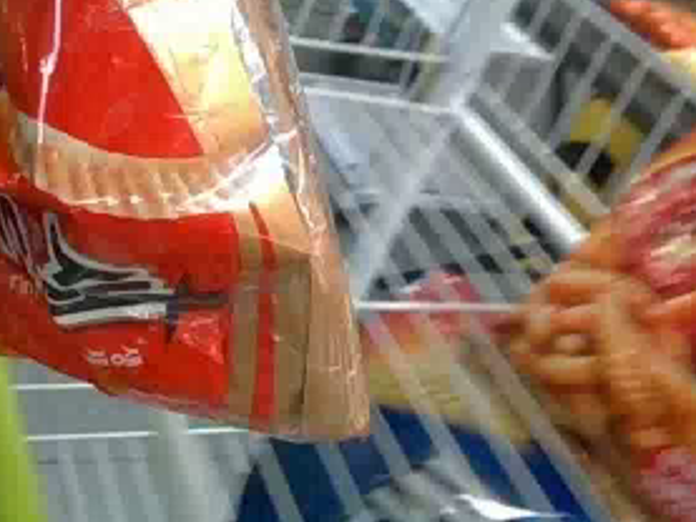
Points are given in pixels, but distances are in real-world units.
How far are point <609, 307> and point <219, 101> from each other? Roughly is fine. Answer: 24 centimeters
Tell me how far into the scene point <219, 101> sits, measured from the camera. Roughly is fine. Answer: 15 centimeters
Camera-to-point <430, 375> range? Roughly is fine. Answer: 41 centimeters
How far is the bag at <134, 136> from me, looking through this camera? Roughly is fine. Answer: 14 centimeters
